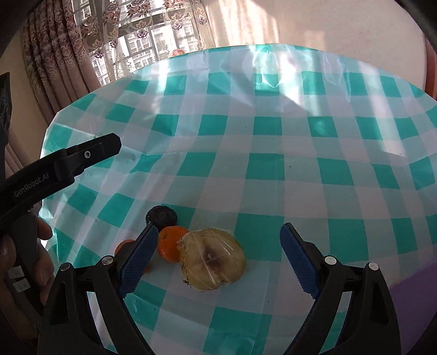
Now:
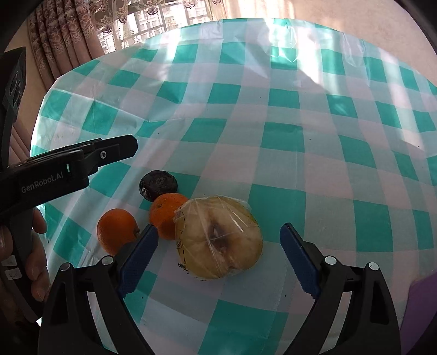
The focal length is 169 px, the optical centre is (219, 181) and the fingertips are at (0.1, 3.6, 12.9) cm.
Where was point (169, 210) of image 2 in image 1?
[173, 240]
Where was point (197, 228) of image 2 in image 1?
[195, 253]
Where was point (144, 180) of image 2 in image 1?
[149, 215]
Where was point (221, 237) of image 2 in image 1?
[213, 259]
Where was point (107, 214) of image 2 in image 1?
[121, 244]
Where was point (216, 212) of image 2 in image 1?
[209, 240]
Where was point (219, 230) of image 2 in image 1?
[212, 254]
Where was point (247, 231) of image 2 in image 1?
[233, 253]
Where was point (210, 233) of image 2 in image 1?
[205, 256]
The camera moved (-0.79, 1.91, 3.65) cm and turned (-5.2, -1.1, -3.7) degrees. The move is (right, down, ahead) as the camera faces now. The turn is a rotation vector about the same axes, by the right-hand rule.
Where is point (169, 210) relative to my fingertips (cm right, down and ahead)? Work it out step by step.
Same point in image 1: (173, 240)
Lens distortion: too large to triangulate
Depth by eye ≈ 12.7 cm
Right of the camera ≈ -3.9 cm
Down from the camera ≈ 2.3 cm
From the fingertips = (right, down, depth) - fingertips = (-3.9, 2.3, 12.7) - (0.1, 3.6, 12.9) = (-4.0, -1.3, -0.2) cm
Between the fingers? maybe
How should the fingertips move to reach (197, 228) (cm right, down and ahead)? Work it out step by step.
Same point in image 1: (195, 253)
Lens distortion: small
Corrected for the turn = (195, 253) rotated by (5.2, 1.1, 3.7) degrees = (195, 234)
Disparity in y = 234 - 228 = 6 px, too small to triangulate
Depth by eye ≈ 11.0 cm
Right of the camera ≈ -1.5 cm
Down from the camera ≈ 3.2 cm
From the fingertips = (right, down, depth) - fingertips = (-1.5, 3.2, 11.0) - (0.1, 3.6, 12.9) = (-1.6, -0.4, -1.9) cm
Between the fingers? yes
